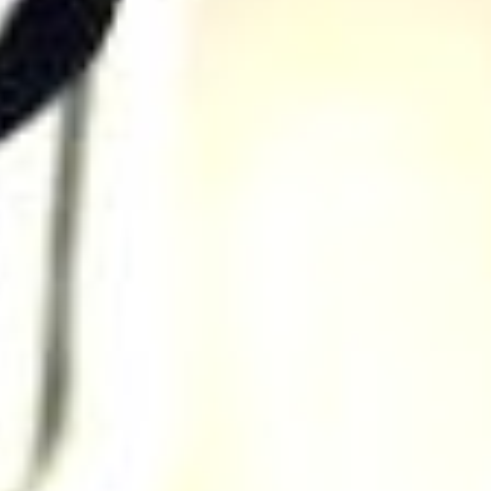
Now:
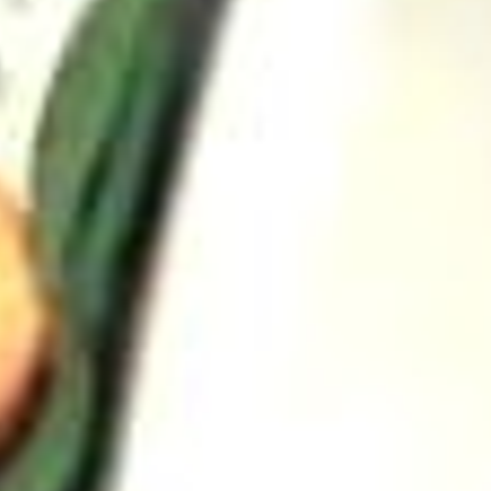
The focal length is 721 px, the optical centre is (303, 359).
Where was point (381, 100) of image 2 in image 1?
[247, 198]
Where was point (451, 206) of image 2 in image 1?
[327, 262]
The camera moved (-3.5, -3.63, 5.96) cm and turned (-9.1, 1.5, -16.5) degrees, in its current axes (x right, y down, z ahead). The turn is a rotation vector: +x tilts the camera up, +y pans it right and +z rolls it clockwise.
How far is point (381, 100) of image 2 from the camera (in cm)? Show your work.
Same point in image 1: (247, 198)
Lens distortion: too large to triangulate
Estimated depth ≈ 26.3 cm
